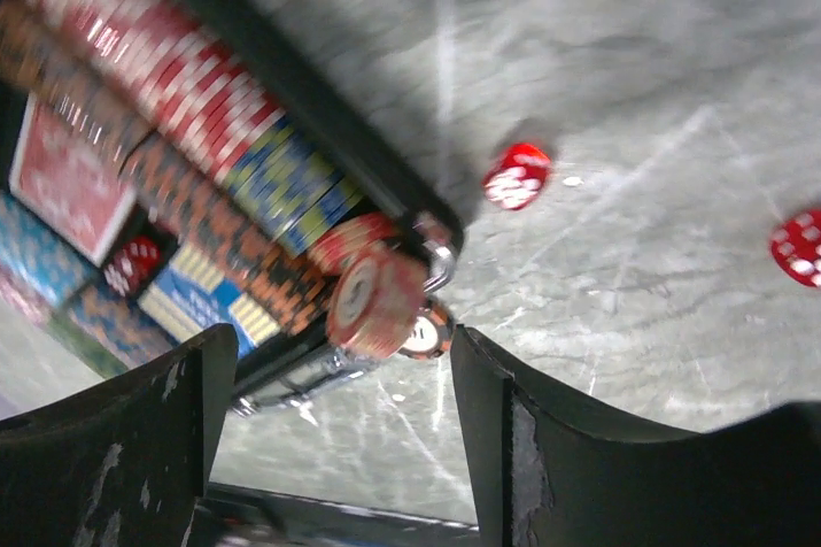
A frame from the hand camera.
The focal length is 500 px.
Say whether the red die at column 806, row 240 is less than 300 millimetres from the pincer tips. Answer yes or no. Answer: Yes.
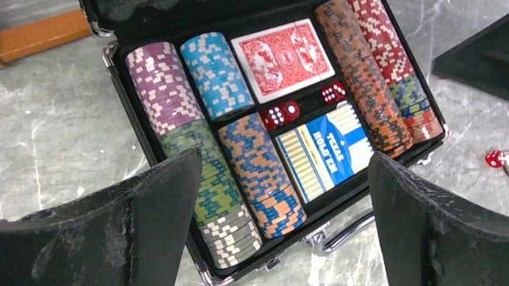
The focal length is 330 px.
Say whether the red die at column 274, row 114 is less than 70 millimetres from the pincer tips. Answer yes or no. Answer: No.
